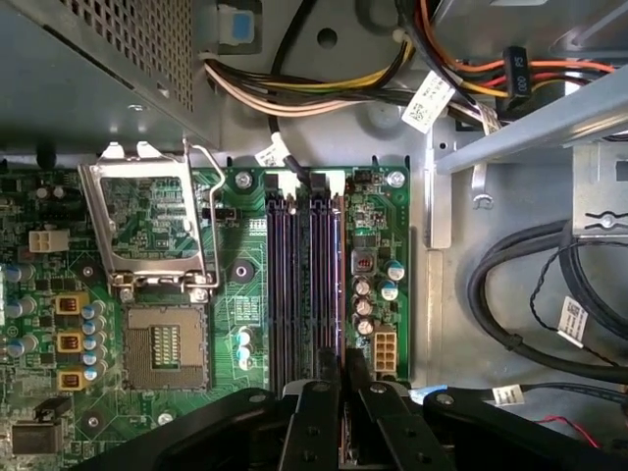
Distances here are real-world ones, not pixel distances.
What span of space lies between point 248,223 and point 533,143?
0.401 ft

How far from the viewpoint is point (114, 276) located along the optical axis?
18.1 centimetres

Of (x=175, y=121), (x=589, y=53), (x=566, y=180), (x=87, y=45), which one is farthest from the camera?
(x=566, y=180)

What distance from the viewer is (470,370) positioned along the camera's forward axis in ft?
0.664

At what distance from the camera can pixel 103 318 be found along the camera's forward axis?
0.188 m

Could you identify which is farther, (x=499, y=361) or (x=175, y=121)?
(x=499, y=361)

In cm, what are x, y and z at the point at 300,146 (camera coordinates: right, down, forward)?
(-0.7, -4.6, 19.2)

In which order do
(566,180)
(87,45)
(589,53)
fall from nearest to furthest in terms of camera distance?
1. (87,45)
2. (589,53)
3. (566,180)

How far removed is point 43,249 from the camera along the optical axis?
175 millimetres

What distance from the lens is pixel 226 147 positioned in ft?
0.631

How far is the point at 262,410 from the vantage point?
99 mm

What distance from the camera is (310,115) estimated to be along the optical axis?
18.5cm

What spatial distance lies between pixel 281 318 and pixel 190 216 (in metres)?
0.062

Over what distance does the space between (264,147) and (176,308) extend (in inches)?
3.51

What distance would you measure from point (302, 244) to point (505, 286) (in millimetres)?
109

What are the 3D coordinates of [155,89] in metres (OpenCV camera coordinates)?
(-0.049, -0.046, 0.117)

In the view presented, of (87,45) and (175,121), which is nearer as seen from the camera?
(87,45)

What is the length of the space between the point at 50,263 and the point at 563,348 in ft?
0.853

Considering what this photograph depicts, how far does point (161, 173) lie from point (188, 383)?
0.101 m

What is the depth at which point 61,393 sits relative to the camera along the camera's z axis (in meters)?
0.190

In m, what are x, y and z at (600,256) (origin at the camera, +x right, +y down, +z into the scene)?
(0.145, 0.008, 0.194)

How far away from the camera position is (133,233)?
186 mm

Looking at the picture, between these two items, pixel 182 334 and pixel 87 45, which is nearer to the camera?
pixel 87 45
